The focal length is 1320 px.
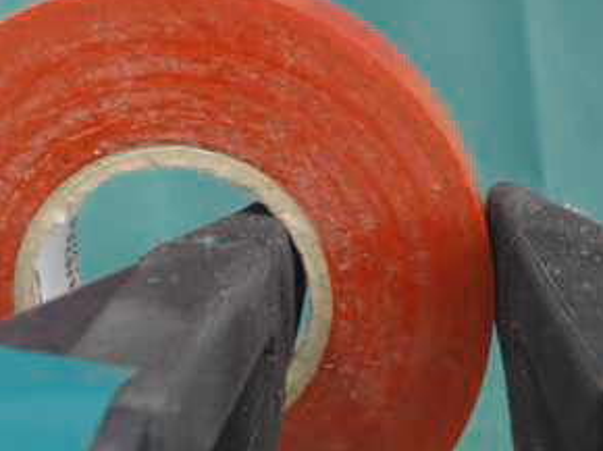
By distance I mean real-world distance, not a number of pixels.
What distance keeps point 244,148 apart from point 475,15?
10.54 inches

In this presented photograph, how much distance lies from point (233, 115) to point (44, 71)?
0.069 ft

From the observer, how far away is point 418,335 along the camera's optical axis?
152mm

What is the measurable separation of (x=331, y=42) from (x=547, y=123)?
26.6 cm

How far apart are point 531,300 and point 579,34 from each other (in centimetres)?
28.7

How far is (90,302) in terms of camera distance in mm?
120

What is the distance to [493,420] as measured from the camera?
0.39 meters

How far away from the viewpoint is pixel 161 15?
0.463 feet

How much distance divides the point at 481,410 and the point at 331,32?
10.45 inches

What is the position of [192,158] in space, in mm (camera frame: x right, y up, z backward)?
(-12, 7, -147)

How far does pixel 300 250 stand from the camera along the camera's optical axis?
15.0 centimetres

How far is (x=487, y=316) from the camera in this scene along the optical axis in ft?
0.49

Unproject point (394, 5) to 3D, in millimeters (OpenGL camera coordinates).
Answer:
(28, 68, -403)

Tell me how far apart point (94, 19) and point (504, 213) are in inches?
1.97

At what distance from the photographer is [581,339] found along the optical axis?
104 mm

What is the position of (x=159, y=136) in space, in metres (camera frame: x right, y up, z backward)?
(-0.016, 0.010, -0.146)

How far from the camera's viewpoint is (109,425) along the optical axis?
8.5 cm

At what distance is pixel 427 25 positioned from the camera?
402 millimetres
